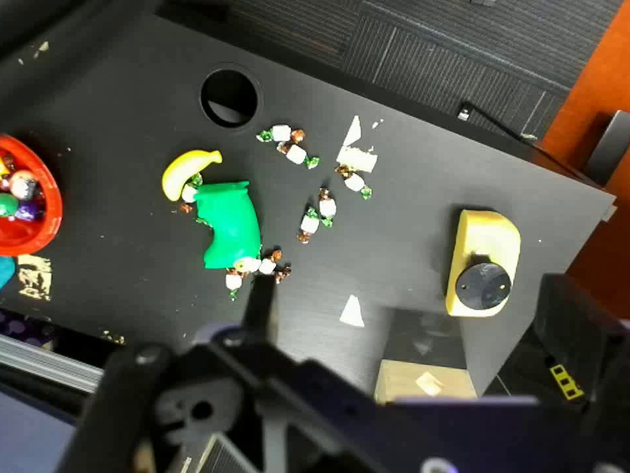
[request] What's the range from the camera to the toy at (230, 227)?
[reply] approx. 63.6 cm
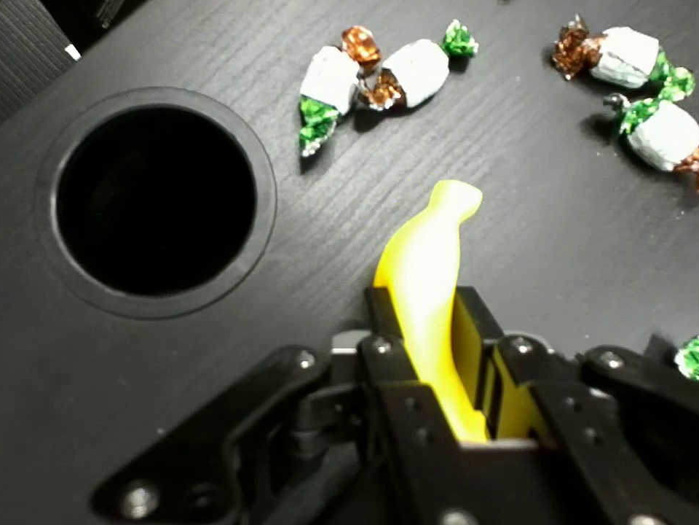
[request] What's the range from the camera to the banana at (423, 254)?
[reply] approx. 17.1 cm
